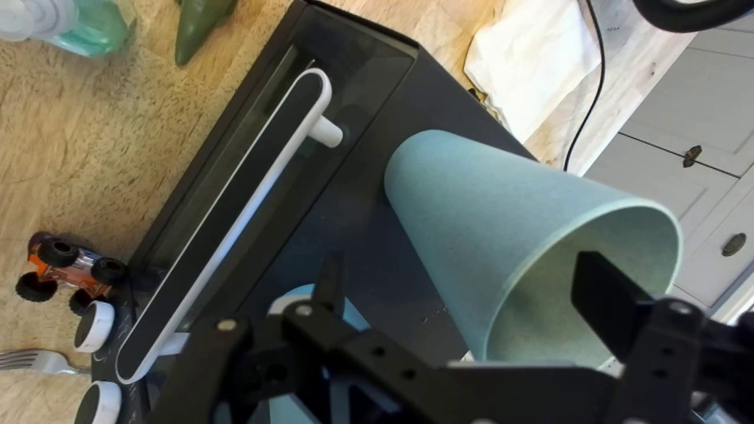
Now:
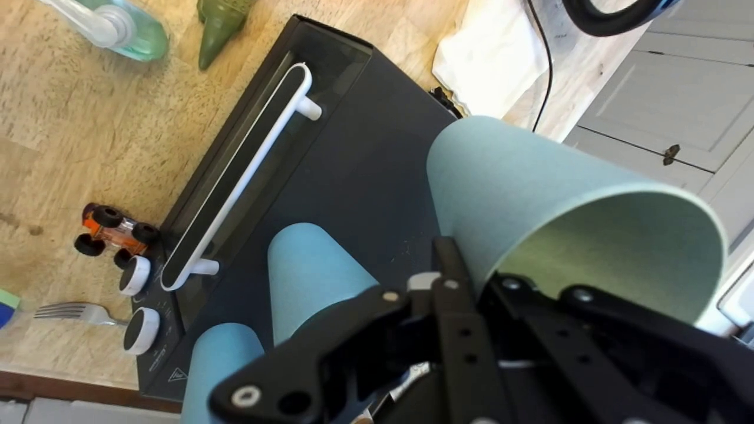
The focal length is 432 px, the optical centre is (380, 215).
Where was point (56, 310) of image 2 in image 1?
[1, 361]
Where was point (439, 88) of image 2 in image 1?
[472, 90]
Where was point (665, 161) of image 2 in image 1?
[685, 163]
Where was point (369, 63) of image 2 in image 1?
[412, 70]
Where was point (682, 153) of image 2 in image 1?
[704, 155]
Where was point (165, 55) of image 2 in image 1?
[131, 45]
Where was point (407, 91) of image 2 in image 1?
[461, 106]
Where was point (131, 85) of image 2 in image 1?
[86, 84]
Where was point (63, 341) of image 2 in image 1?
[12, 394]
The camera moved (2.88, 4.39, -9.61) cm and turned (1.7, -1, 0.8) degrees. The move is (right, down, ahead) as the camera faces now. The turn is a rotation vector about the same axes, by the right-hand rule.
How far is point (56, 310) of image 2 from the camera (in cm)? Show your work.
Match in image 1: (1, 361)
Lens distortion: small
With the camera's turn undone = (1, 361) rotated by (-1.7, 1, -0.8) degrees = (12, 378)
Shift in y = 378 - 310 = 68 px
Pixels from centre = 378 - 215 = 163 px
Depth = (focal length × move down - pixels from centre × move ahead) / shift = (432 × 4.39 - 163 × (-9.61)) / 68 = (1896.48 - (-1566.43)) / 68 = 3462.91 / 68 = 50.9 cm
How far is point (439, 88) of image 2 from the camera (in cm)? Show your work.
Match in image 1: (472, 90)
Lens distortion: small
With the camera's turn undone = (472, 90) rotated by (-1.7, 1, -0.8) degrees = (477, 102)
Shift in x = 477 - 439 = 38 px
Pixels from centre = 477 - 380 = 97 px
Depth = (focal length × move right - pixels from centre × move ahead) / shift = (432 × 2.88 - 97 × (-9.61)) / 38 = (1244.16 - (-932.17)) / 38 = 2176.33 / 38 = 57.3 cm
